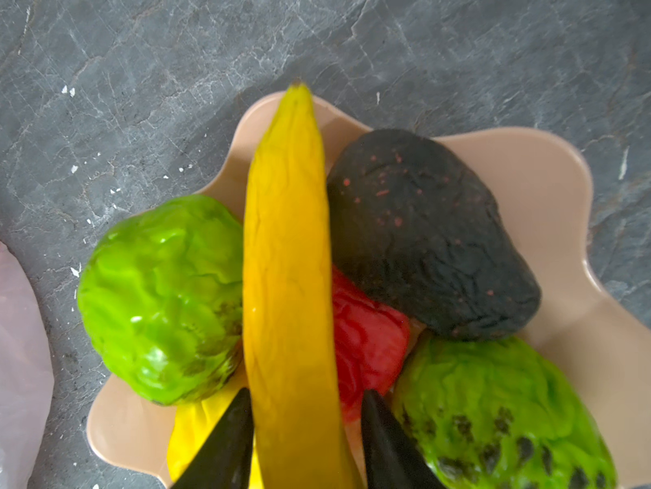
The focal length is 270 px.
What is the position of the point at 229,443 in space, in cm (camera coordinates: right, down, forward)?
(-2.4, 4.7, 6.7)

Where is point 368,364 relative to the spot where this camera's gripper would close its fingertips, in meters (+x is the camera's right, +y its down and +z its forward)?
(0.020, -0.008, 0.010)

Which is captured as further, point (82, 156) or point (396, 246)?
point (82, 156)

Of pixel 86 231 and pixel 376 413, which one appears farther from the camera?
pixel 86 231

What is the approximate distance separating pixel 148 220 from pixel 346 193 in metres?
0.069

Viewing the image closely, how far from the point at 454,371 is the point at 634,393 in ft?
0.213

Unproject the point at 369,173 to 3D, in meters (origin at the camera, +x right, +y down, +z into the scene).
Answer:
(0.013, -0.020, 0.083)

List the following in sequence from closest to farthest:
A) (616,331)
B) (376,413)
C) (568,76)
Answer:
(376,413) → (616,331) → (568,76)

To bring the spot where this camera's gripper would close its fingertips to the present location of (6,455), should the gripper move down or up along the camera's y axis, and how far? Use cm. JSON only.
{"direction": "down", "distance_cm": 8.3}

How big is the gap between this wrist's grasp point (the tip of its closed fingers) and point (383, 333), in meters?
0.034

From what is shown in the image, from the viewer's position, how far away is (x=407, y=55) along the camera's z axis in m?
0.158

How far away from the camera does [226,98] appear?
0.578 ft

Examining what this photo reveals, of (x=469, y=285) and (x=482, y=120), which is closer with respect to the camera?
(x=469, y=285)

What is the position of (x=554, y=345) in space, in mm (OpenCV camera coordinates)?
(94, 39, 117)

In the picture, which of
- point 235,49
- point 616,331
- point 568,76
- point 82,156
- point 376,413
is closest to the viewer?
point 376,413

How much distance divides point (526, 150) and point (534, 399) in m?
0.074

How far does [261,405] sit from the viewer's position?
0.070m

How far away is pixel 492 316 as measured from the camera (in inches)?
3.52

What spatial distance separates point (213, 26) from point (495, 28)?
0.166 meters

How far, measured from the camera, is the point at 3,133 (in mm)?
207

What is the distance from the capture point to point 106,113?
7.52 inches

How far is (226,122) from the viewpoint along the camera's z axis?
0.584 feet

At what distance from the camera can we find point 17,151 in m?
0.207

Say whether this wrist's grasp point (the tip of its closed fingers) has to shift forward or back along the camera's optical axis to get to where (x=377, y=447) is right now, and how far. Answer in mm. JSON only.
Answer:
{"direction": "back", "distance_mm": 22}

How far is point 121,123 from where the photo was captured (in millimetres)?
190

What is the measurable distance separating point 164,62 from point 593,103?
0.253 m

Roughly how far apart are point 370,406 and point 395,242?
48 mm
